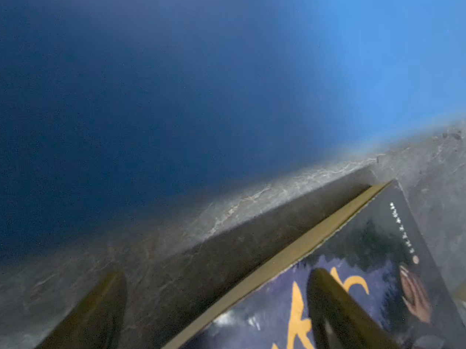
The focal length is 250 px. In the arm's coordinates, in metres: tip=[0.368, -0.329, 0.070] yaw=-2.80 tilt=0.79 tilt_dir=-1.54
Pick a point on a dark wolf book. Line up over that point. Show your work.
Dark wolf book: pixel (366, 243)
Where the gripper would land: (181, 261)
Offset right in the image ≈ 0.116 m
Offset up in the image ≈ 0.007 m
Image right, in the arm's axes = (cos(yaw), sin(yaw)) = (cos(-2.80), sin(-2.80)) = (-0.942, -0.335)
Image up, in the arm's axes = (-sin(yaw), cos(yaw)) = (0.335, -0.942)
Move = offset right × image right + offset up × image up = 0.116 × (-0.942, -0.335) + 0.007 × (0.335, -0.942) = (-0.107, -0.045) m
Target = tip + move = (0.368, -0.329) + (-0.107, -0.045) = (0.261, -0.374) m
Length of the move = √((-0.107)² + (-0.045)²) = 0.116 m
Lined up already (within 0.02 m)? 0.116 ≥ 0.02, so no
